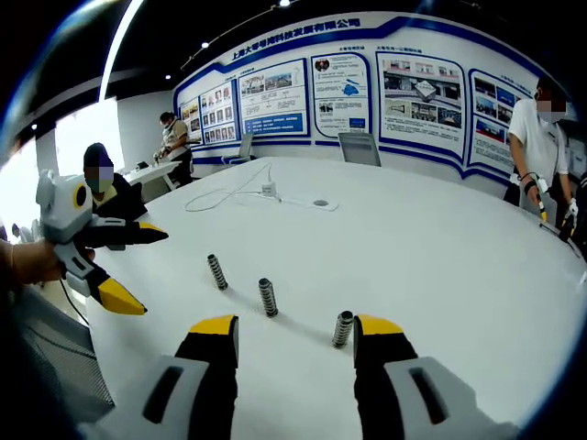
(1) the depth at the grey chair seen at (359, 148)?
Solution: roughly 1.39 meters
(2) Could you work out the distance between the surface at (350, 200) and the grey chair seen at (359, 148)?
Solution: roughly 1.08 meters
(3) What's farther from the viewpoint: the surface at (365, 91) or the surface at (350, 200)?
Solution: the surface at (365, 91)
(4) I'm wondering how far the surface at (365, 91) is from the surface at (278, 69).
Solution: roughly 1.19 meters
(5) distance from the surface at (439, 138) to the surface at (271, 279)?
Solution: roughly 2.12 meters
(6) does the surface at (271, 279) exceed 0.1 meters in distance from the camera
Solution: yes
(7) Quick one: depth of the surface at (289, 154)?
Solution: roughly 2.50 meters
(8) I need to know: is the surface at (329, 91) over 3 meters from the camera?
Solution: no
